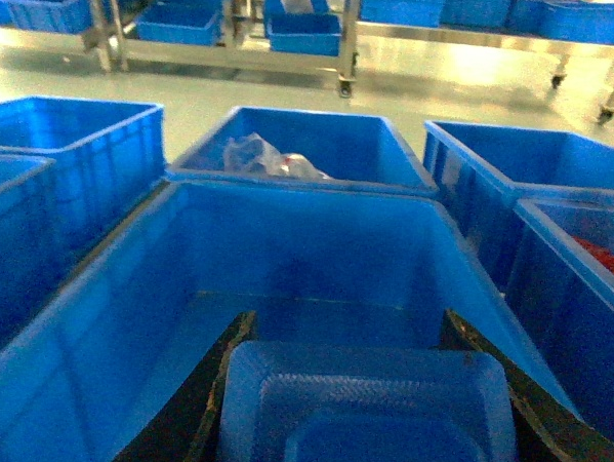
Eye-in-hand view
the pale translucent plastic bag at [268, 159] to pixel [291, 165] straight line (centimeters):
5.9
distance camera to the pale translucent plastic bag at [268, 159] (centimeters):
71.8
pixel [521, 376] → pixel [590, 162] length (centimeters):
96.4
measured distance pixel [471, 185] to pixel [476, 172] (centimeters):
3.0
